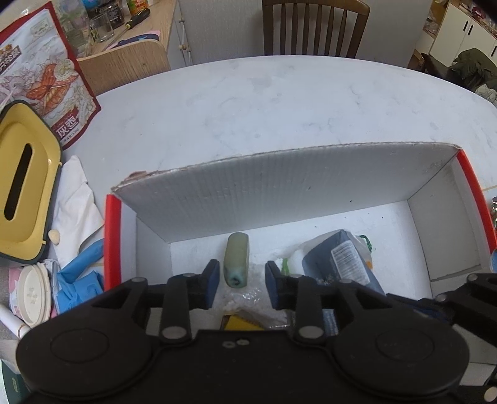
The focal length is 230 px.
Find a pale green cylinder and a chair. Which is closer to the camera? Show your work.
Pale green cylinder: pixel (237, 261), depth ~ 16.0 cm
Chair: pixel (318, 30), depth ~ 68.1 cm
Depths: 16.0 < 68.1
Closer to the camera: pale green cylinder
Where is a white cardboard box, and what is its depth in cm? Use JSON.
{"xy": [279, 186], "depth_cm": 15.4}
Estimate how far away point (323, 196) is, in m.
0.178
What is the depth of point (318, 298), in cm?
7.9
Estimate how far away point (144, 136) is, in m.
0.265
